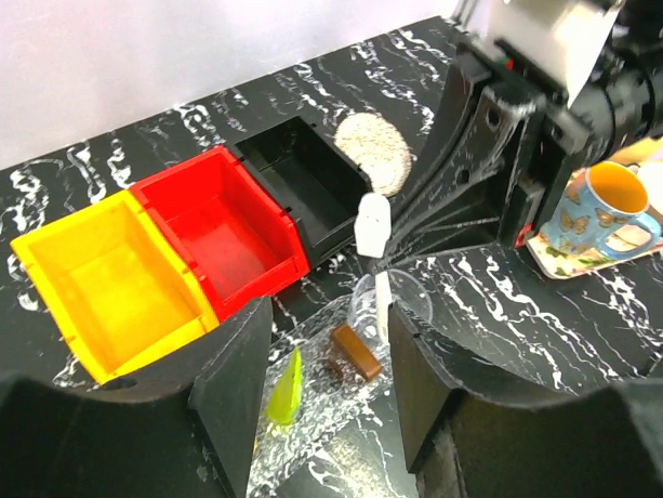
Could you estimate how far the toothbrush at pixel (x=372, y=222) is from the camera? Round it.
21 cm
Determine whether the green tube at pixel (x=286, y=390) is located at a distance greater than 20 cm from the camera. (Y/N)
Y
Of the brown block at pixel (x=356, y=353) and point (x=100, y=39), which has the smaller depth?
the brown block at pixel (x=356, y=353)
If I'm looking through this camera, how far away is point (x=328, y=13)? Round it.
70 cm
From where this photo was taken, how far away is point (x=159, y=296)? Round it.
48 cm
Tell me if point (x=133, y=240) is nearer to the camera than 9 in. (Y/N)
N
